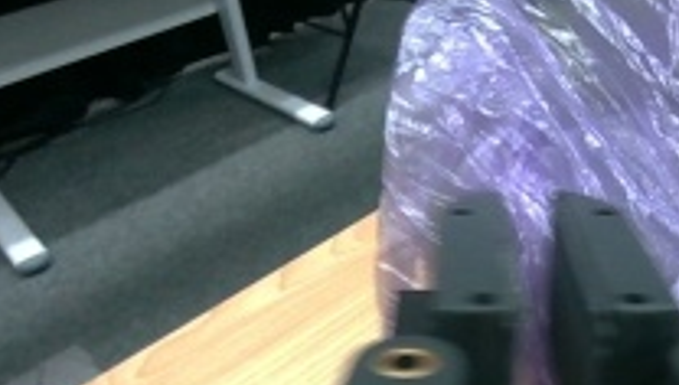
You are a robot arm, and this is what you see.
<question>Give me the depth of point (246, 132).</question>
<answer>About 1.989 meters</answer>
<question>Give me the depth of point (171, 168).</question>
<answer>About 1.884 meters</answer>
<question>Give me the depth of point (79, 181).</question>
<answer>About 1.876 meters</answer>
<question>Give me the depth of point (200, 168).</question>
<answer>About 1.867 meters</answer>
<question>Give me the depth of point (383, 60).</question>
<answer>About 2.269 meters</answer>
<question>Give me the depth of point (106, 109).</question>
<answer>About 2.157 meters</answer>
